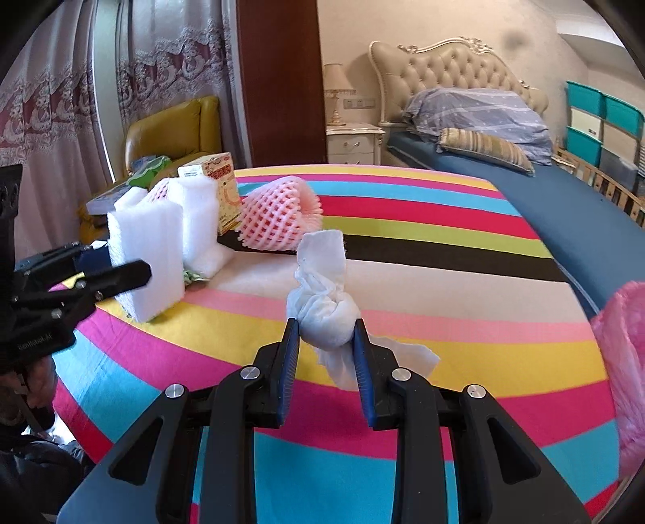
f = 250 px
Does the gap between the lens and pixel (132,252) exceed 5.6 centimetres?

yes

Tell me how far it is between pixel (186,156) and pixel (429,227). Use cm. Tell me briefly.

Pixel (186,156) and pixel (429,227) are 159.5 centimetres apart.

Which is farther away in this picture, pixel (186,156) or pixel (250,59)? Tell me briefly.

Between pixel (250,59) and pixel (186,156), the one that lies farther from the camera is pixel (186,156).

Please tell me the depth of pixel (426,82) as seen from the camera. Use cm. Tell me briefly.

In camera coordinates, pixel (426,82) has a depth of 142.6 centimetres.

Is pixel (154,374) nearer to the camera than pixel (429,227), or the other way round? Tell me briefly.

Of pixel (429,227) and pixel (154,374), the one in front from the camera's view is pixel (154,374).

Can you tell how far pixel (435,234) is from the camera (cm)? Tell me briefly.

The estimated depth of pixel (435,234) from the camera is 26.4 centimetres.

